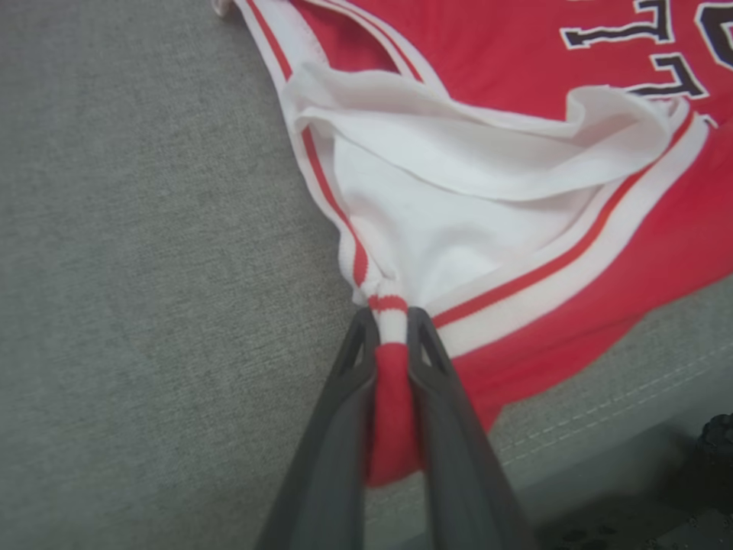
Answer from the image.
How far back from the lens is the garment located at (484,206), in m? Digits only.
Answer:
0.125
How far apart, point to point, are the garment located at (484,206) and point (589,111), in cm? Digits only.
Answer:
5.4
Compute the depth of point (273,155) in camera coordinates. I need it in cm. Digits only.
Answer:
14.2
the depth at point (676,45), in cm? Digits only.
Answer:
16.0
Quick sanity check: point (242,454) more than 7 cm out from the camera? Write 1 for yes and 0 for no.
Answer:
1
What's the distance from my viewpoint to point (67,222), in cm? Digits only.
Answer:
13.2
